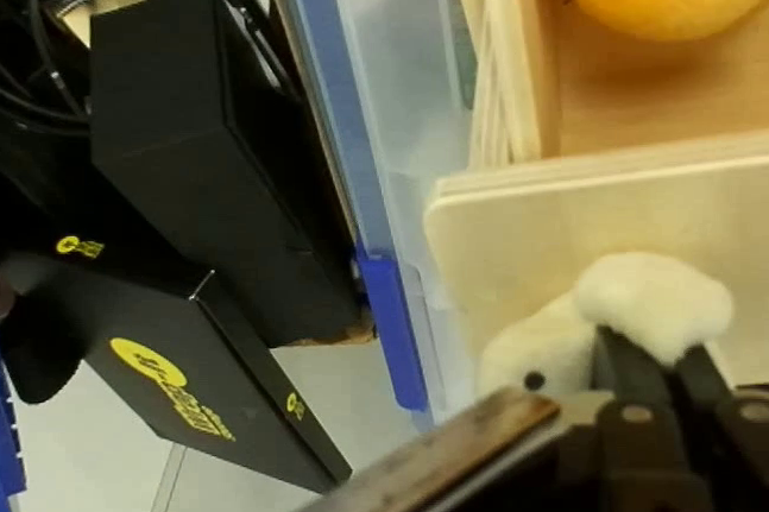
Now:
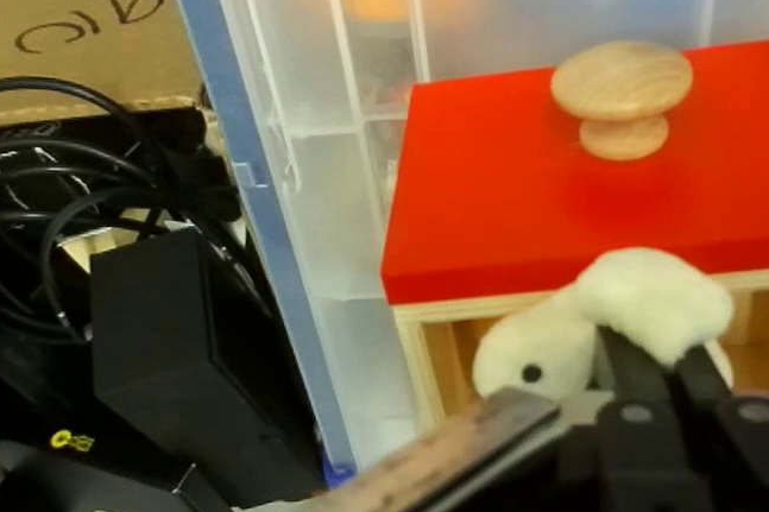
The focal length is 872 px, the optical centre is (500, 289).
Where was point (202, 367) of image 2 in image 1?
[216, 133]
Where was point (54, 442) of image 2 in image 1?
[60, 248]
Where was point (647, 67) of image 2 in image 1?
out of view
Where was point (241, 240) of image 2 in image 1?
[264, 5]
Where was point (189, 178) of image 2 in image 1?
out of view
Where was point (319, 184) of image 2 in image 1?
out of view
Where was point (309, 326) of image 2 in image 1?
[337, 37]
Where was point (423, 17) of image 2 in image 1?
out of view
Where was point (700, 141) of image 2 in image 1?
out of view
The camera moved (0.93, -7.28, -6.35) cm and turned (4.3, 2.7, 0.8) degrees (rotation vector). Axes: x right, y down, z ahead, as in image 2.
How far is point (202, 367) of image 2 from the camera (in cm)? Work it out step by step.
In image 1: (216, 133)
Lens distortion: small
Without the rotation = (216, 133) rotated by (-4.3, -2.7, -0.8) degrees = (171, 202)
Parallax in y = 202 - 367 = -165 px
Pixels from centre = 202 - 289 = -87 px
Depth = (focal length × move down - pixels from centre × move ahead) / parallax = (872 × (-7.28) - (-87) × (-6.35)) / (-165) = (-6348.16 - 552.45) / (-165) = -6900.61 / (-165) = 41.8 cm
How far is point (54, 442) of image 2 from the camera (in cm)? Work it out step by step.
In image 1: (60, 248)
Lens distortion: small
Without the rotation = (60, 248) rotated by (-4.3, -2.7, -0.8) degrees = (7, 320)
Parallax in y = 320 - 442 = -122 px
Pixels from centre = 320 - 289 = 31 px
Depth = (focal length × move down - pixels from centre × move ahead) / parallax = (872 × (-7.28) - 31 × (-6.35)) / (-122) = (-6348.16 - (-196.85)) / (-122) = -6151.31 / (-122) = 50.4 cm
